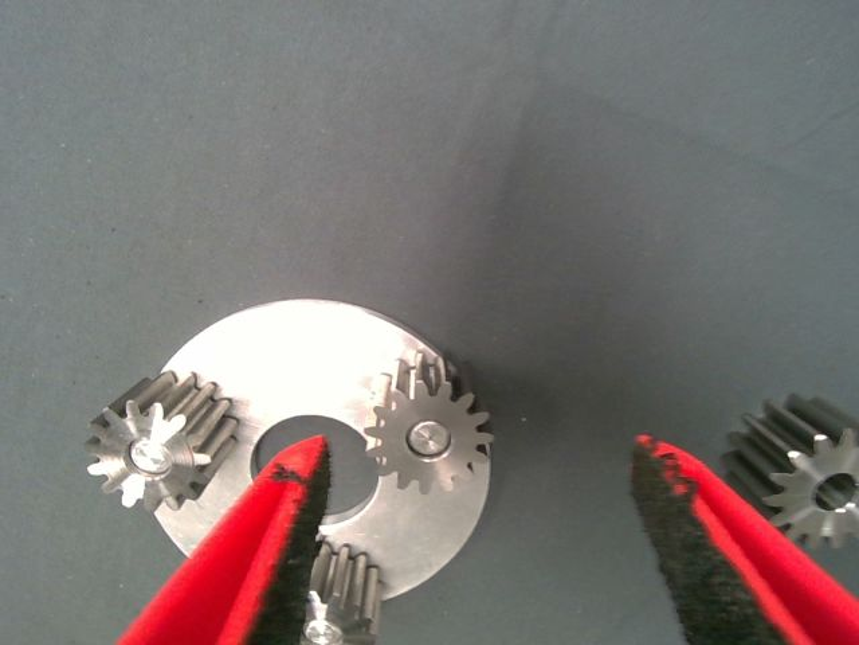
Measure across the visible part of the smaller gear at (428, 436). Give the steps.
Physical size: about 4.0 cm
Edges: (387, 390), (464, 477)
Size in the image = sqrt((464 - 387)^2 + (477 - 390)^2) = 116 px
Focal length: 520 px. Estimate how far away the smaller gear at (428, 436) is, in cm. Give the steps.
Distance = focal length * physical size / size in the image = 520 * 4.0 / 116 = 17.9 cm
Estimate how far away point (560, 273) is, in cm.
19.8
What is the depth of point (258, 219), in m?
0.19
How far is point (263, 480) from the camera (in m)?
0.08
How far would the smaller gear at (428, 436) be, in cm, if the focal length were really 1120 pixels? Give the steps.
Distance = focal length * physical size / size in the image = 1120 * 4.0 / 116 = 38.6 cm
